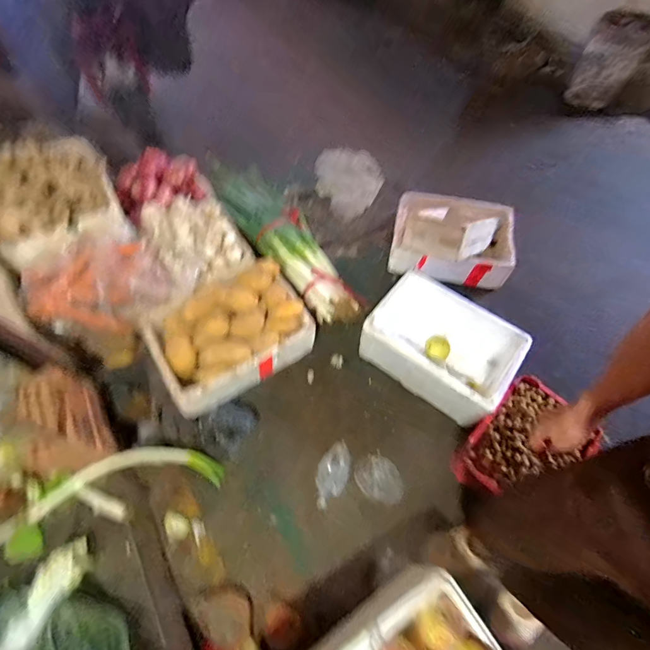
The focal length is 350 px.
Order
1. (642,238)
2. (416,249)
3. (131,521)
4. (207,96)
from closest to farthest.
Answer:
(131,521)
(416,249)
(642,238)
(207,96)

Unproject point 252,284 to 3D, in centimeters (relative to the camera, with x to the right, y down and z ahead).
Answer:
(-21.6, -12.1, 104.6)

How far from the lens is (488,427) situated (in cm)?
101.2

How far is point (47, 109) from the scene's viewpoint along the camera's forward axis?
175.4 centimetres

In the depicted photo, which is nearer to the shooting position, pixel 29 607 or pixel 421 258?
pixel 29 607

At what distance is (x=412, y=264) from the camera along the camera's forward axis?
1432mm

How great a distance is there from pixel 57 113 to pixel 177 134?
56.1 cm

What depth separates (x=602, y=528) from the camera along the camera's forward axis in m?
0.446

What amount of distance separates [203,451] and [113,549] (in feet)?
1.008

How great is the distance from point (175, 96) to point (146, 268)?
4.568 ft

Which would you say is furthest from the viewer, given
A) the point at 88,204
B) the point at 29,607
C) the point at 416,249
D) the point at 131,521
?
the point at 416,249

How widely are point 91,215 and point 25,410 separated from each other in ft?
1.839

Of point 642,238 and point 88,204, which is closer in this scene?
point 88,204

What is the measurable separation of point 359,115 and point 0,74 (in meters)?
1.667

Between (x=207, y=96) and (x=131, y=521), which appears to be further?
(x=207, y=96)

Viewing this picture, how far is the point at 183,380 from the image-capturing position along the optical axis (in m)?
0.976

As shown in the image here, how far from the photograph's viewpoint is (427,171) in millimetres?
1933

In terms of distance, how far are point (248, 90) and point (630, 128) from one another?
2219 mm

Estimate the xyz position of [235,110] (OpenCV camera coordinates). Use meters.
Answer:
(-0.525, -1.254, 2.057)

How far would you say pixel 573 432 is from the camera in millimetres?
520

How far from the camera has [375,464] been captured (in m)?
1.079

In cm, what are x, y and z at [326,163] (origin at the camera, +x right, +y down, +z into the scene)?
(0.9, -93.5, 203.6)

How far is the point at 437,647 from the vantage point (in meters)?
0.618
